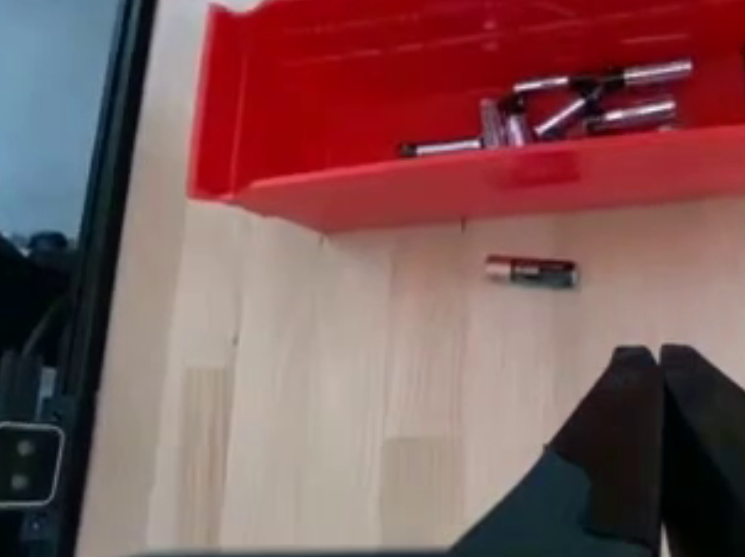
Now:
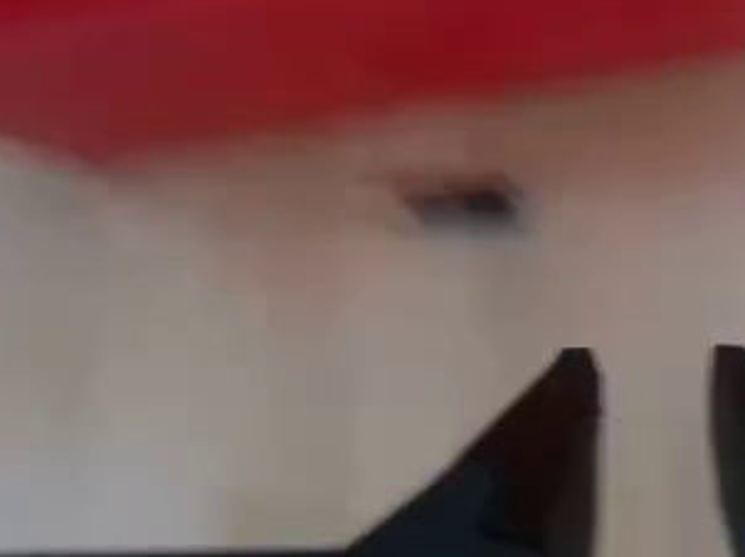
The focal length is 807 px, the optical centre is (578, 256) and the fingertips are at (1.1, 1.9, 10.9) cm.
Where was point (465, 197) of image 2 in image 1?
[548, 268]
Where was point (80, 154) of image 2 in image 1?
[321, 230]
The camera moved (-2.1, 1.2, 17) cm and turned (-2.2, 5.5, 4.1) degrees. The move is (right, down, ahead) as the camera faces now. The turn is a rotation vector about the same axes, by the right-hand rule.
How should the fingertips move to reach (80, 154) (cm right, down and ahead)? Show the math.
Same point in image 1: (321, 230)
Lens distortion: small
Corrected for the turn = (321, 230) rotated by (2.2, -5.5, -4.1) degrees = (230, 219)
Disparity in x = 230 − 80 = 150 px
Pixels from centre = 230 − 578 = -348 px
Depth = (focal length × move right − pixels from centre × move ahead) / disparity = (807 × (-2.1) − (-348) × 17) / 150 = (-1694.7 − (-5916)) / 150 = 4221.3 / 150 = 28.1 cm
Right of the camera ≈ -17.5 cm
Down from the camera ≈ -3.6 cm
Offset = (right, down, depth) − fingertips = (-17.5, -3.6, 28.1) − (1.1, 1.9, 10.9) = (-18.6, -5.5, 17.2) cm
Would the fingertips close on that exact spot? no
